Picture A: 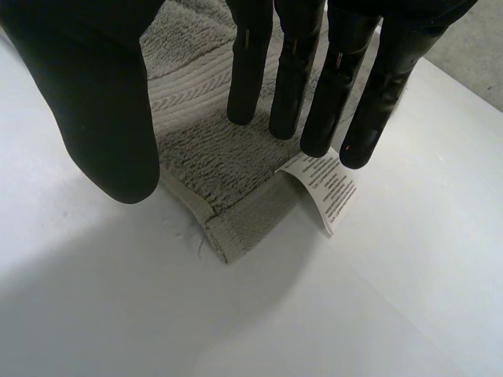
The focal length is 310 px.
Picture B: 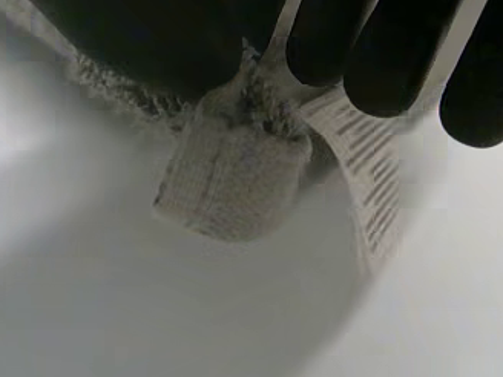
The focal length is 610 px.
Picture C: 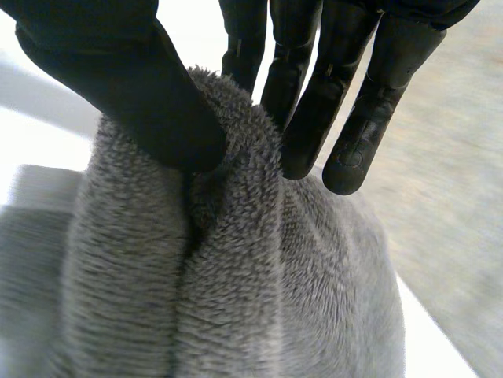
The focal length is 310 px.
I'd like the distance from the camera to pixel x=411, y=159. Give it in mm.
~632 millimeters
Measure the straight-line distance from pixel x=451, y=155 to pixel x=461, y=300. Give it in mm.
~262 millimeters
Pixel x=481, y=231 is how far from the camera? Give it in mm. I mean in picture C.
~525 millimeters
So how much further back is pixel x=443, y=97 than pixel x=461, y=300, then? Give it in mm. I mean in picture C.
~99 millimeters
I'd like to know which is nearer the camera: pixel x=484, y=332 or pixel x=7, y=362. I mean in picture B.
pixel x=7, y=362
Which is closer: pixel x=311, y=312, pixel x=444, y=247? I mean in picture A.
pixel x=311, y=312
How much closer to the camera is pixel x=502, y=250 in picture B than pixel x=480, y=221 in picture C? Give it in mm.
264 millimeters
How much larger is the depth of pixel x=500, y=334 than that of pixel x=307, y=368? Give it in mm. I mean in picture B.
~47 millimeters
